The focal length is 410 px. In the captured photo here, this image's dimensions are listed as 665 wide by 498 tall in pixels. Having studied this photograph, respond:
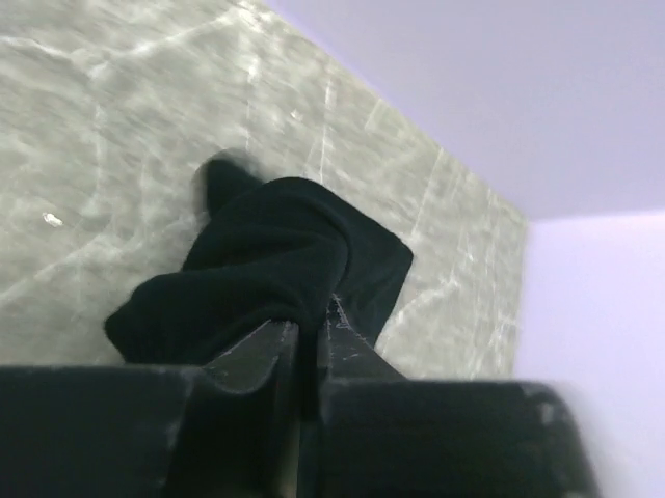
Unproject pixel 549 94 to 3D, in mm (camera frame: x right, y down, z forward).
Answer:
(258, -186, 477)

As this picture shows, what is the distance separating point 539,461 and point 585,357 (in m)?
0.834

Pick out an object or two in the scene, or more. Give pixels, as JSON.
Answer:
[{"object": "cloth", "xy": [270, 259]}]

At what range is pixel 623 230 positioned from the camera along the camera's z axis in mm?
734

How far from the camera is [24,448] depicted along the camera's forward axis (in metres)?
0.031

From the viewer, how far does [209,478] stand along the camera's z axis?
0.131ft

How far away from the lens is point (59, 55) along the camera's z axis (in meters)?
0.293

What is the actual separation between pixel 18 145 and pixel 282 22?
0.925 ft

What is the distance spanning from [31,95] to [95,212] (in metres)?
0.088

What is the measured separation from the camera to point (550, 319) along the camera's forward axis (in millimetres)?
778

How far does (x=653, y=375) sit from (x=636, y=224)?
0.261 m

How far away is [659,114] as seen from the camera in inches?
18.56

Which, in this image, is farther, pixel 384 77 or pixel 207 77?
pixel 384 77

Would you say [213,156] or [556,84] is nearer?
[213,156]

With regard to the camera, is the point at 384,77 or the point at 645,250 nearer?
the point at 384,77

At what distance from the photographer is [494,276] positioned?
2.400 feet

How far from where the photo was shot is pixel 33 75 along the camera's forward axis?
282mm

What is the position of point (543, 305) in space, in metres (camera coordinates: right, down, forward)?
(0.419, 0.106, 0.795)
